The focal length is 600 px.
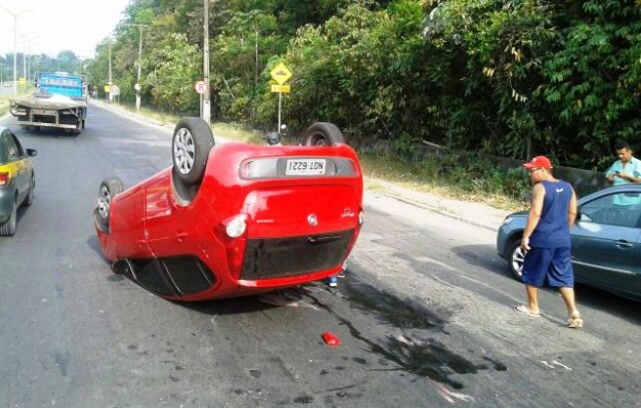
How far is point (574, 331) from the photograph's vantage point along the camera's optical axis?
5371 millimetres

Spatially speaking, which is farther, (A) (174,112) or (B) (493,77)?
(A) (174,112)

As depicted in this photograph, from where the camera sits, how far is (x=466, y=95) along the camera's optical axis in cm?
1523

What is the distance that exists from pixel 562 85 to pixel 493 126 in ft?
11.0

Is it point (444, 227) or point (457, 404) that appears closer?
point (457, 404)

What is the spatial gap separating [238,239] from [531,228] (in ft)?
9.12

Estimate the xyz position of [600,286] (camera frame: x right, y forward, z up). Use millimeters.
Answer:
(2914, 6195, -859)

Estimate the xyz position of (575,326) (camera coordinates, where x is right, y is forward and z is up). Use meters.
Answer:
(2.34, 5.45, -1.12)

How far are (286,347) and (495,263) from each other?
13.6 ft

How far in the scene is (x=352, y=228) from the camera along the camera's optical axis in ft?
16.9

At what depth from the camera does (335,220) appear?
4.97 meters

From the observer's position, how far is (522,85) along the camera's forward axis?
41.9 ft

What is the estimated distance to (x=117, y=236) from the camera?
19.9 feet

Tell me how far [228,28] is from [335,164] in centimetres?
3454

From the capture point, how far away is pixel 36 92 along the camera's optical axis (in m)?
25.1

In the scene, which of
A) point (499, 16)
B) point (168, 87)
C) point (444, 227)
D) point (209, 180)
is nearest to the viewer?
point (209, 180)

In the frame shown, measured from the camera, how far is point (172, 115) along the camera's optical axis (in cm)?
4944

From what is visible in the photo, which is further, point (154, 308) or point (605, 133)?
point (605, 133)

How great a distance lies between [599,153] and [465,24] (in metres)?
4.09

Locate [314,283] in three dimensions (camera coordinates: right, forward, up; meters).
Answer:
(-0.06, 6.29, -0.84)

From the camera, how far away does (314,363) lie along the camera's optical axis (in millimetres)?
4344

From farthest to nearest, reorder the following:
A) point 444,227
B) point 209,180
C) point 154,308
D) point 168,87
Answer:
point 168,87
point 444,227
point 154,308
point 209,180

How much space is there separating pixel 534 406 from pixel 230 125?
3207 centimetres
